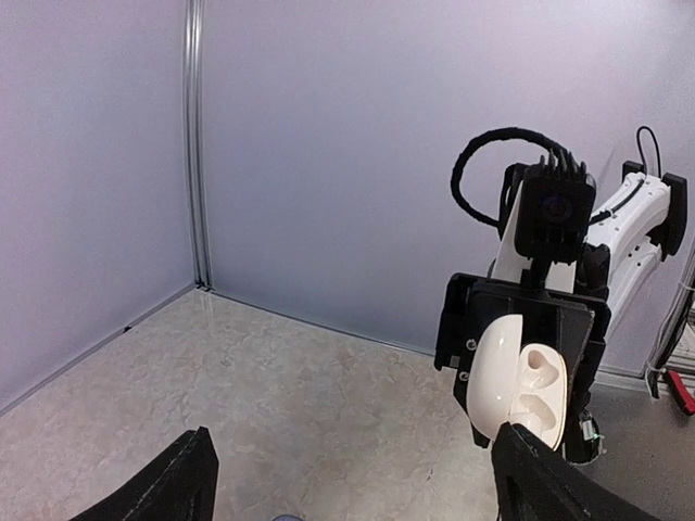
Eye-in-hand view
far object the surface at (106,67) vs the surface at (217,307): surface at (217,307)
far object the surface at (575,46) vs the surface at (160,42): surface at (160,42)
far object the surface at (436,180) vs the surface at (48,481): surface at (436,180)
the surface at (217,307)–the surface at (106,67) distance (centimetres): 52.9
the surface at (427,297) z distance from camera (centimetres): 70.9
